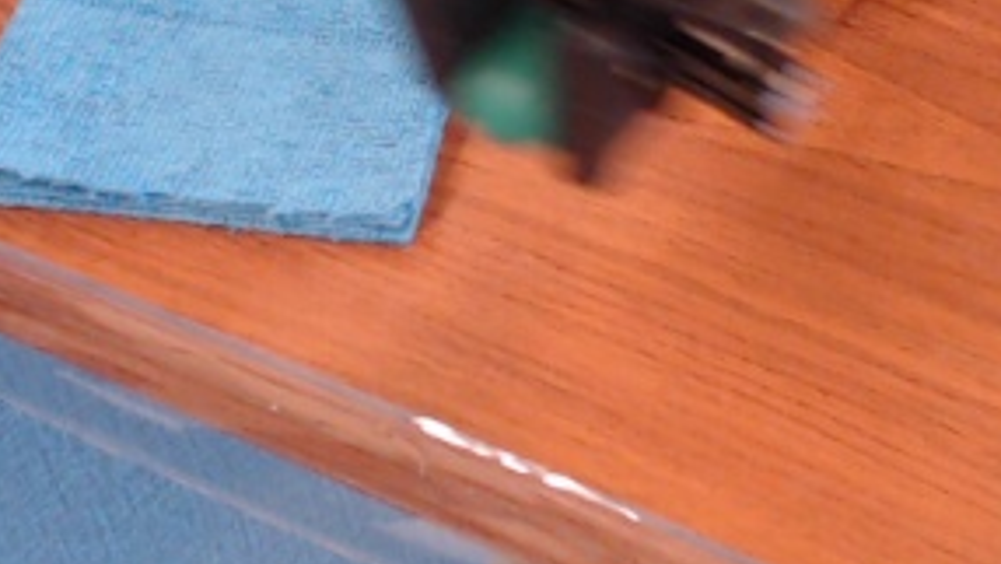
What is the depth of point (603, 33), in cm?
34.1
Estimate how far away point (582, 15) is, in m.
0.346
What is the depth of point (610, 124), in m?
0.354
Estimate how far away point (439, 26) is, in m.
0.367
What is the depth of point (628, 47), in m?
0.339
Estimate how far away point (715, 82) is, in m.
0.344
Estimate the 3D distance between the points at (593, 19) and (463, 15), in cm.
3.3
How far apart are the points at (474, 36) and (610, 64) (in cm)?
4.5
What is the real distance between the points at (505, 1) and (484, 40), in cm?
0.8
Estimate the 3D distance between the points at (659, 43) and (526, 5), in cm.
5.4
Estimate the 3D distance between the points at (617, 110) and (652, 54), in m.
0.013
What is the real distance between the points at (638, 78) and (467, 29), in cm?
4.4
